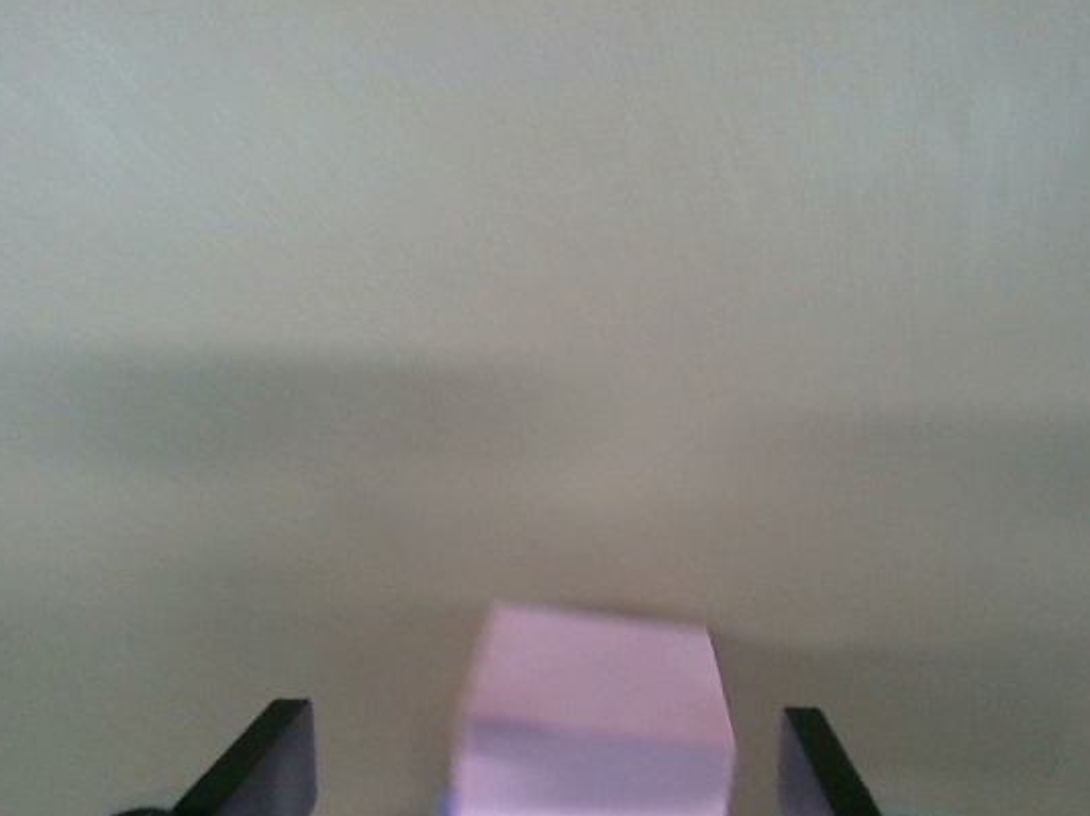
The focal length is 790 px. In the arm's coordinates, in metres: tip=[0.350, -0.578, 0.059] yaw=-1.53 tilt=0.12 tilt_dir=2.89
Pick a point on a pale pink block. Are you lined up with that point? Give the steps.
Pale pink block: pixel (595, 753)
Where the gripper would land: (553, 715)
Offset right in the picture: about 0.010 m
Offset up in the picture: about -0.005 m
Picture right, in the arm's axes = (cos(yaw), sin(yaw)) = (cos(-1.53), sin(-1.53)) = (0.041, -0.999)
Picture up, in the arm's axes = (-sin(yaw), cos(yaw)) = (0.999, 0.041)
Move = offset right * picture right + offset up * picture up = 0.010 * (0.041, -0.999) + (-0.005) * (0.999, 0.041) = (-0.005, -0.010) m
New position = tip + move = (0.350, -0.578) + (-0.005, -0.010) = (0.345, -0.588) m
Distance to move = sqrt((-0.005)^2 + (-0.010)^2) = 0.011 m
Lined up (within 0.02 m)? 0.011 < 0.02, so yes
